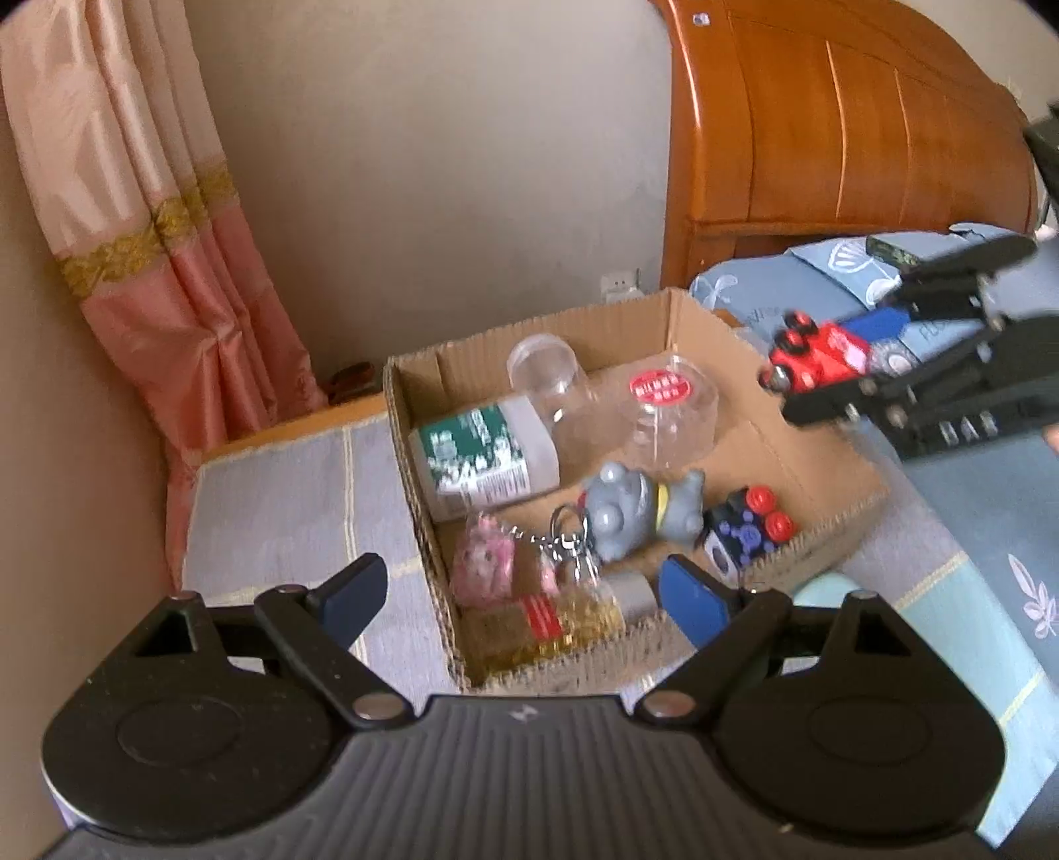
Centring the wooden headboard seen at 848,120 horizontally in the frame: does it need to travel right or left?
left
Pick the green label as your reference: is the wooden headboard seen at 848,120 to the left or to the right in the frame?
right
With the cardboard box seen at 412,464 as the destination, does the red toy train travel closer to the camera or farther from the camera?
farther
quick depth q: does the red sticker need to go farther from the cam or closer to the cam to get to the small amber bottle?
closer
